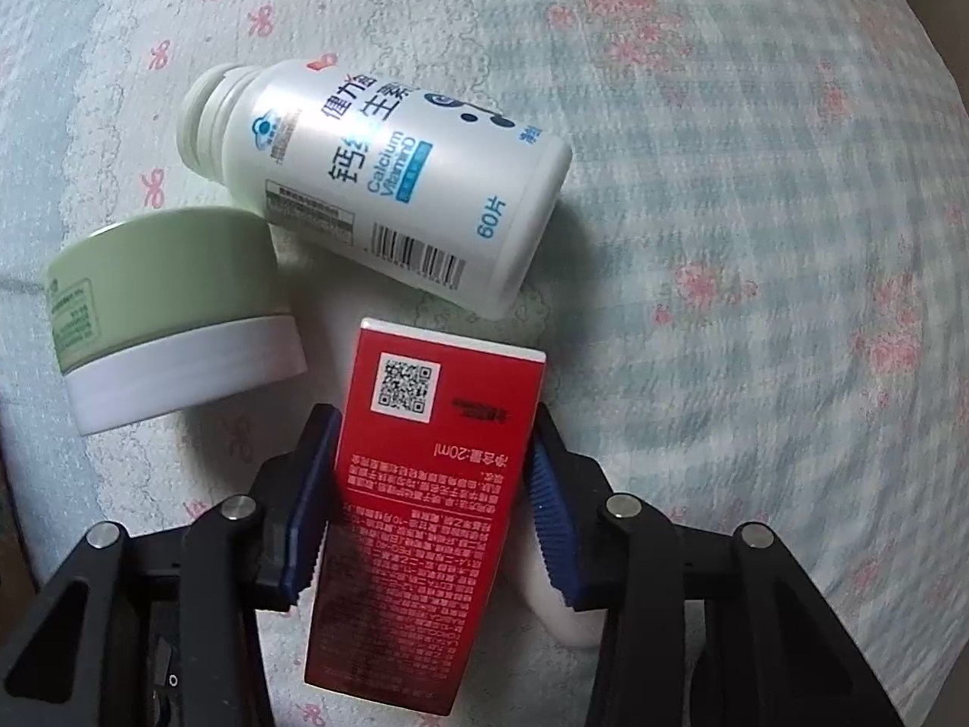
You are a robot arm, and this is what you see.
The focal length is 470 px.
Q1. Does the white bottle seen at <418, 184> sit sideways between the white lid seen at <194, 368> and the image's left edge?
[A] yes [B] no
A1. [B]

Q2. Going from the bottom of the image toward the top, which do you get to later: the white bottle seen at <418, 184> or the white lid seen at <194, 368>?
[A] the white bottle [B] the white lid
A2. [A]

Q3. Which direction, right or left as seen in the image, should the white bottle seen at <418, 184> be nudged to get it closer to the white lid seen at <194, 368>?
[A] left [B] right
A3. [A]

